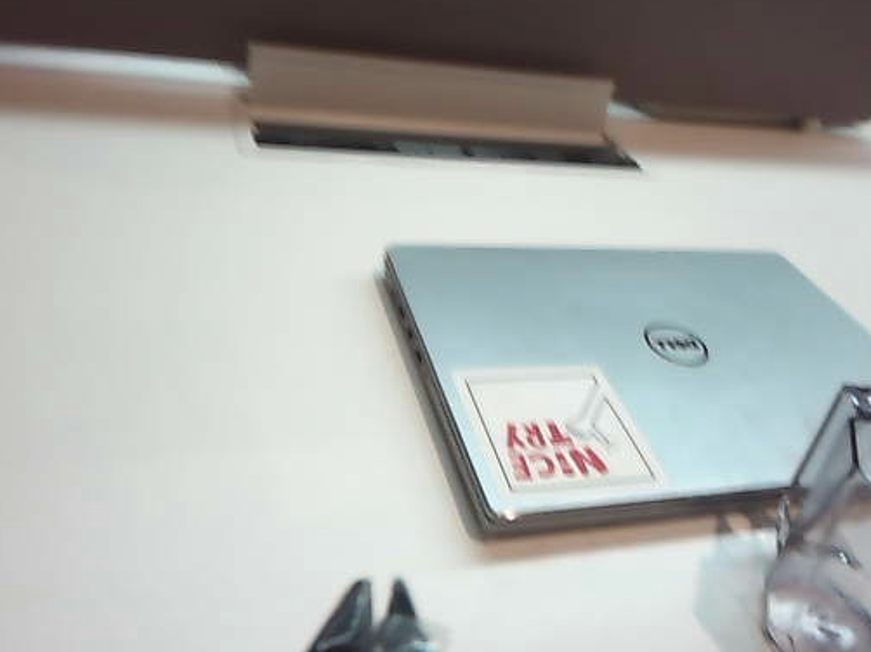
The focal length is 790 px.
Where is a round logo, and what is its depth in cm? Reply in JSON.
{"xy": [679, 345], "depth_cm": 48.4}
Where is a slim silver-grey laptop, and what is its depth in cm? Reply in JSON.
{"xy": [606, 384], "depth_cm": 43.8}
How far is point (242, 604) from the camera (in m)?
0.308
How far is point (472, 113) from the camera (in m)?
0.792
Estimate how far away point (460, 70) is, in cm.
76.2
